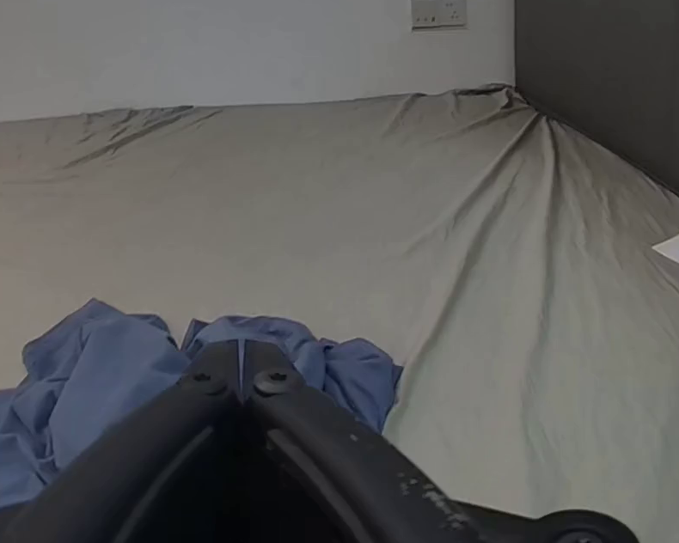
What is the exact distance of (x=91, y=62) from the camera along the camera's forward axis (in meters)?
1.26

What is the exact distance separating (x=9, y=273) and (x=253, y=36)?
0.99 m

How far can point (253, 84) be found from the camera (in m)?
1.37

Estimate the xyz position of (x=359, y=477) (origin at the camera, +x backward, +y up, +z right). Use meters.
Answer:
(-0.072, -0.032, 0.004)

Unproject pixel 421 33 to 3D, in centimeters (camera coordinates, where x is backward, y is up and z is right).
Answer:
(-133.2, 69.3, 26.8)

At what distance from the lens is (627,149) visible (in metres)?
0.91

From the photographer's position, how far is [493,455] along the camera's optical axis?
16.67 inches

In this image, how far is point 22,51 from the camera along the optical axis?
3.970 feet

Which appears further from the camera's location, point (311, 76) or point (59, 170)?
point (311, 76)

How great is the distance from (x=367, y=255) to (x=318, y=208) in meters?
0.17

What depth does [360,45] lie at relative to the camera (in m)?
1.33

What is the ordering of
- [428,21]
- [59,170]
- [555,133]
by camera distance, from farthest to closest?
[428,21], [555,133], [59,170]

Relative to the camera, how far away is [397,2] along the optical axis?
1.27 meters

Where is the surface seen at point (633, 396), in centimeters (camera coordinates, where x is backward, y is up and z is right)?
(-45.6, -14.7, 30.5)

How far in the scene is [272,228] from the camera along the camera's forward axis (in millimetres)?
773

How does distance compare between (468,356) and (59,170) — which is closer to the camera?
(468,356)

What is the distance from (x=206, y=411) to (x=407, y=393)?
0.43 m

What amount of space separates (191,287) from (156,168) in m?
0.46

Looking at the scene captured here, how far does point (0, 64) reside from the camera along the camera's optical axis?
1.22 meters

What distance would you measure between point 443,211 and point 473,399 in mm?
399

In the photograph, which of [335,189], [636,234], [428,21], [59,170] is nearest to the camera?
[636,234]

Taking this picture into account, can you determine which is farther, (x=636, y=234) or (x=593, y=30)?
(x=593, y=30)

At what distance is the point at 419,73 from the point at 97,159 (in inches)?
38.21
